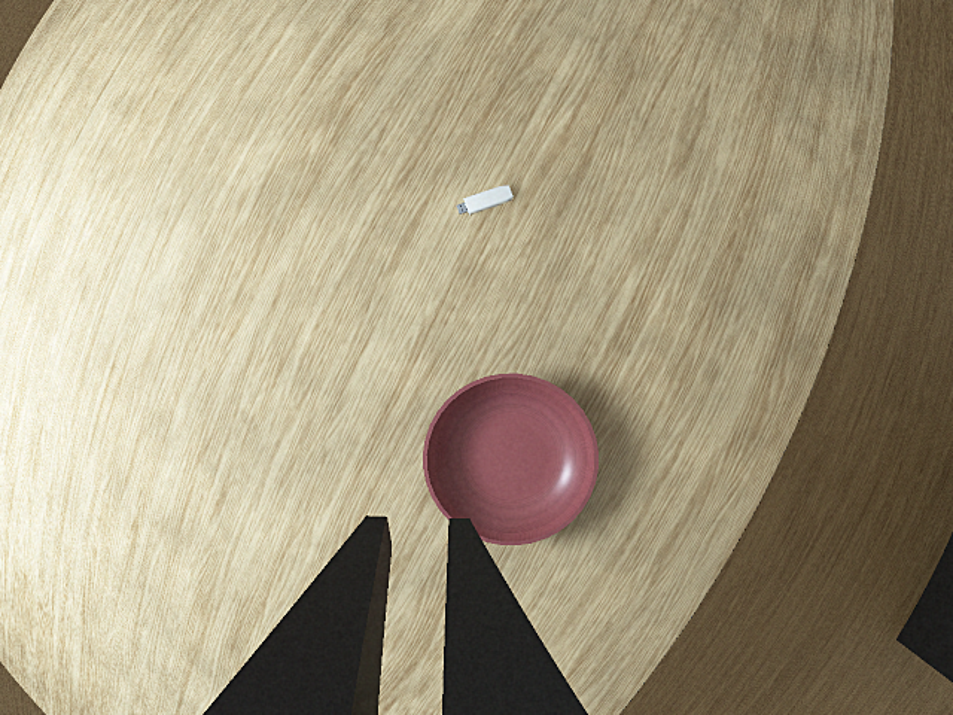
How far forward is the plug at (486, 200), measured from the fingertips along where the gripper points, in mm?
The plug at (486, 200) is 300 millimetres ahead.
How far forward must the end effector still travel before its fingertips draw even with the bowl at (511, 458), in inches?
It's 7.7 inches.
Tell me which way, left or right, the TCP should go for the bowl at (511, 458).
Right for the bowl at (511, 458).
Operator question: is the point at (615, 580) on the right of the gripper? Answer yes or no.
Yes.
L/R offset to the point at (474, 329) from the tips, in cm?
Should be 1.5 centimetres to the right.
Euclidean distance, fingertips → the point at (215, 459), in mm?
359 millimetres, roughly.
